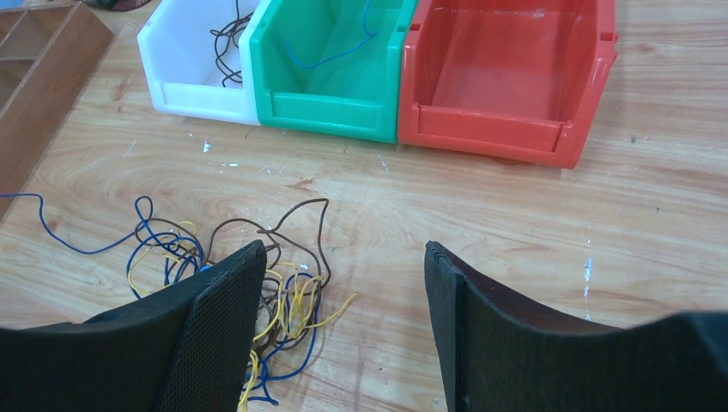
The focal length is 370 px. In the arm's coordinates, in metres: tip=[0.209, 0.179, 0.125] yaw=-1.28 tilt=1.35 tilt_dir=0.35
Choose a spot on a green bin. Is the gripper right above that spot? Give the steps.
Green bin: pixel (325, 112)
Spot straight below the gripper: (393, 309)
Error right in the picture ≈ -0.040 m
Error up in the picture ≈ 0.142 m
Picture right, in the arm's axes = (cos(yaw), sin(yaw)) = (cos(-1.28), sin(-1.28)) = (0.287, -0.958)
Picture up, in the arm's axes = (-sin(yaw), cos(yaw)) = (0.958, 0.287)
Move = error right × picture right + error up × picture up = -0.040 × (0.287, -0.958) + 0.142 × (0.958, 0.287) = (0.125, 0.079) m
Target = tip + move = (0.209, 0.179) + (0.125, 0.079) = (0.334, 0.258) m
Length of the move = √(0.125² + 0.079²) = 0.148 m
Lined up (within 0.02 m)? 0.148 ≥ 0.02, so no
